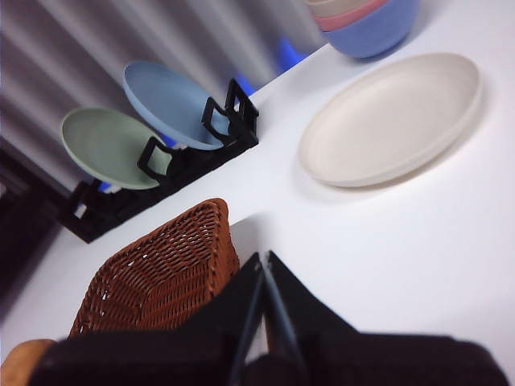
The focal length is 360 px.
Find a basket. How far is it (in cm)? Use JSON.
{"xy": [161, 282], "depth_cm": 44.1}
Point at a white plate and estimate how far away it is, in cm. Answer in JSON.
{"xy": [394, 117], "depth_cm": 41.1}
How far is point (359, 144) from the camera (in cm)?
41.5
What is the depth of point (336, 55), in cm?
64.7
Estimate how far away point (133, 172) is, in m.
0.64
